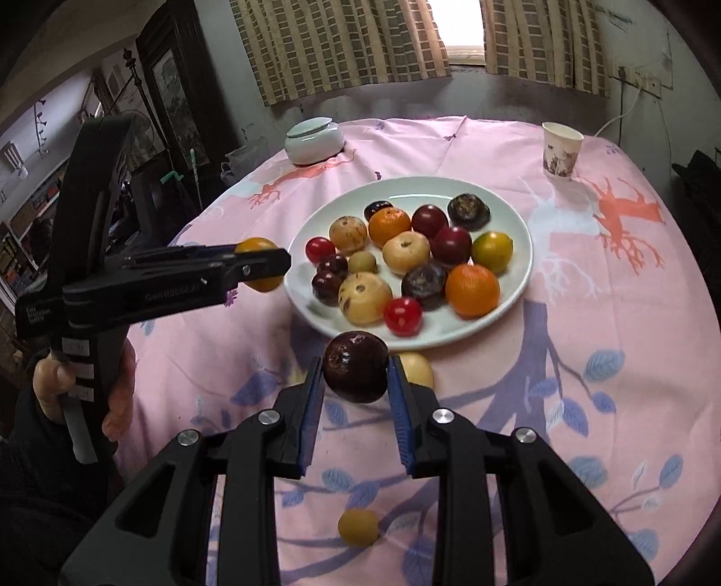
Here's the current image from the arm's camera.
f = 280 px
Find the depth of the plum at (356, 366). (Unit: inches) 4.8 inches.
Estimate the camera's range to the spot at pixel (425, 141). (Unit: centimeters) 50.2 centimeters from the camera.
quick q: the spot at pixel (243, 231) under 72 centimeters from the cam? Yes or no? yes
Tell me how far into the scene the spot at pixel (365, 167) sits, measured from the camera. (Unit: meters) I'd say 0.460 meters.
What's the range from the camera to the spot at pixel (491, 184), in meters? It's roughly 0.355 meters from the lens.
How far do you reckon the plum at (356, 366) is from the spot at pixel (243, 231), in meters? Just about 0.382 meters.
